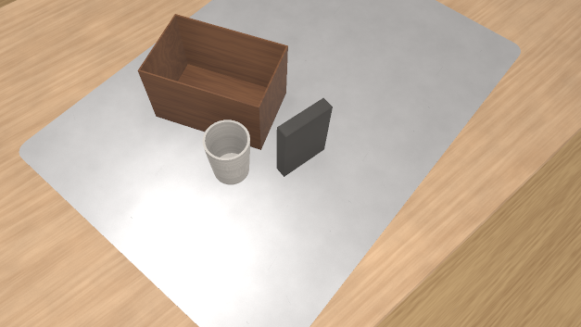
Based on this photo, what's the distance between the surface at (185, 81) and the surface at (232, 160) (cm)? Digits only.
16.6
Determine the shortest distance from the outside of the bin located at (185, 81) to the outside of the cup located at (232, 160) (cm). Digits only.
1.0
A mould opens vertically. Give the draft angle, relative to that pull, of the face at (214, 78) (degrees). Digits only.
89
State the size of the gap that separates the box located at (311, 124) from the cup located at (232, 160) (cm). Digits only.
2.6
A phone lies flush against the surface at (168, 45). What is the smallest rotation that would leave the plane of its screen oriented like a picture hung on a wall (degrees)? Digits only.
0
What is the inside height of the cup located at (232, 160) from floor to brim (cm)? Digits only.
5.6
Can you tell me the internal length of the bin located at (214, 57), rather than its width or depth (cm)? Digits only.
12.7
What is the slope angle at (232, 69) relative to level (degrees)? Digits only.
90
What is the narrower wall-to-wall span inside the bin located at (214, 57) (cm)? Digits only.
8.1
